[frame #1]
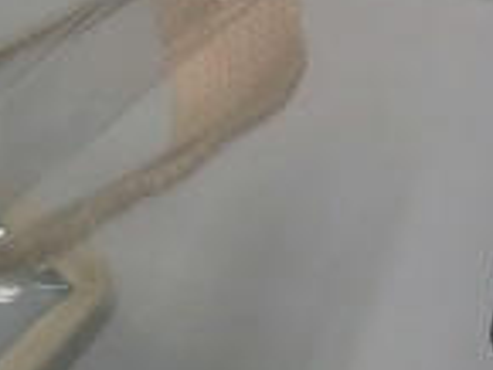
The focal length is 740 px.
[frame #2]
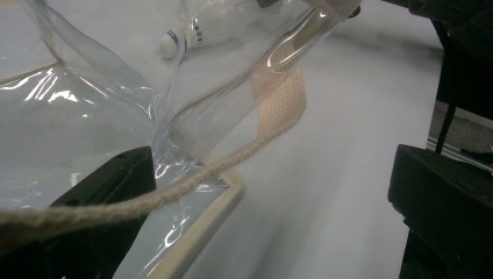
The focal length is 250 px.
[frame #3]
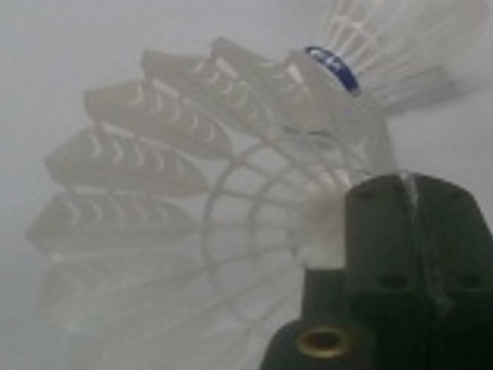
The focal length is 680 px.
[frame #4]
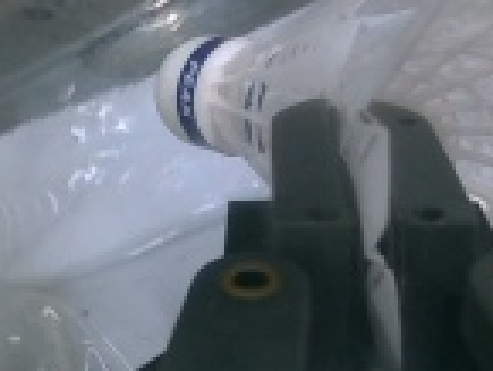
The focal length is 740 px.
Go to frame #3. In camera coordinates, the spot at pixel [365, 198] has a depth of 4 inches.
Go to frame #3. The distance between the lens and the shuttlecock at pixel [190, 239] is 6 inches.
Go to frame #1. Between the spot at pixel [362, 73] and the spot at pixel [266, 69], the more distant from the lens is the spot at pixel [362, 73].
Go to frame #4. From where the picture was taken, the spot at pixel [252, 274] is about 3 inches away.
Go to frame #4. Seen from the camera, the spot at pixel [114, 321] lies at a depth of 11 inches.
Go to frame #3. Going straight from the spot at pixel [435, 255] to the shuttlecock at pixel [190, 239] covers 3 inches.
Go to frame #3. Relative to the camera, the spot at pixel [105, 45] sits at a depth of 10 inches.
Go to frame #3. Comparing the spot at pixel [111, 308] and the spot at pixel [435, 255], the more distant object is the spot at pixel [111, 308].
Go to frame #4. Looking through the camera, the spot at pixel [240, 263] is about 3 inches away.
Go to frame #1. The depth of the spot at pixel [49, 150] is 9 inches.
